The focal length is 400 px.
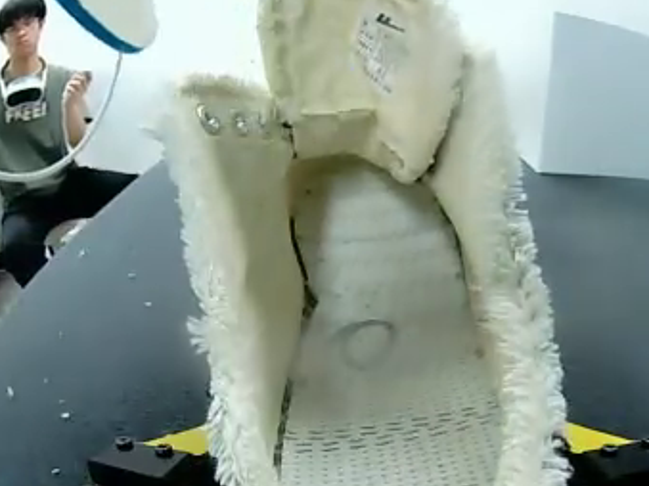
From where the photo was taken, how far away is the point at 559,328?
0.143 m

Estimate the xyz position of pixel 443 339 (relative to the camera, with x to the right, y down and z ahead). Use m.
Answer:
(0.038, 0.031, 0.123)

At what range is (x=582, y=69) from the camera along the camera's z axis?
255mm

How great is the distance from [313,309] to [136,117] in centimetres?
162.9

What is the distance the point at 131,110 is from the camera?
4.793 ft

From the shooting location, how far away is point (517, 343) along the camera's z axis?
74 mm

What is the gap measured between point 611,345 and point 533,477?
0.352 ft

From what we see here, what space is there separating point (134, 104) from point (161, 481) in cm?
168.0

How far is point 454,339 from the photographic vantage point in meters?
0.122

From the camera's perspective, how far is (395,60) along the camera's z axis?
5.31 inches

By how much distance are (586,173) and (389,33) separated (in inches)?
10.45

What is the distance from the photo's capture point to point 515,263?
0.082m

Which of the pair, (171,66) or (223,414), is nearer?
(223,414)

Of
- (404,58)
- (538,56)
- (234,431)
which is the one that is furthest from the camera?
(538,56)

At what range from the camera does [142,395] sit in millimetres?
132

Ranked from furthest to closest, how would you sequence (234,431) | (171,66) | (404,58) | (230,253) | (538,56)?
1. (171,66)
2. (538,56)
3. (404,58)
4. (230,253)
5. (234,431)

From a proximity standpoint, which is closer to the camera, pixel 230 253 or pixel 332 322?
pixel 230 253

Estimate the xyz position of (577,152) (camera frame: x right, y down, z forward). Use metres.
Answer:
(0.211, -0.083, 0.291)

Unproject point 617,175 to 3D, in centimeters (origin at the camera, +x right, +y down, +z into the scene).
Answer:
(26.2, -7.0, 29.5)

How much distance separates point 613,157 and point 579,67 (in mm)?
92

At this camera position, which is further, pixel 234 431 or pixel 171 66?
pixel 171 66

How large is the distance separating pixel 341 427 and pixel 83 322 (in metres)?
0.149

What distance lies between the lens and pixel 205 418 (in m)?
0.122
